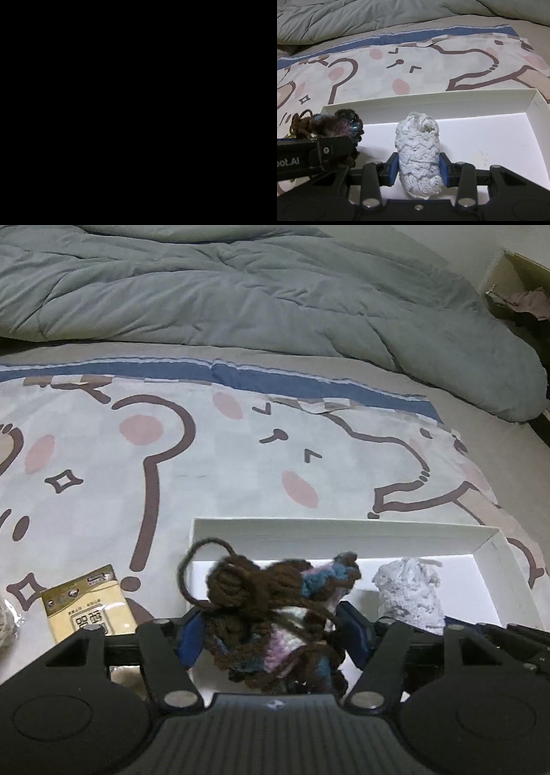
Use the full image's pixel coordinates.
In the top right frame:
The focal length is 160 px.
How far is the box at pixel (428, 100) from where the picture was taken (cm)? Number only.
21
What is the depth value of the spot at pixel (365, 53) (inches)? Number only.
14
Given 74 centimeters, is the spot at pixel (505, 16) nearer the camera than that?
Yes
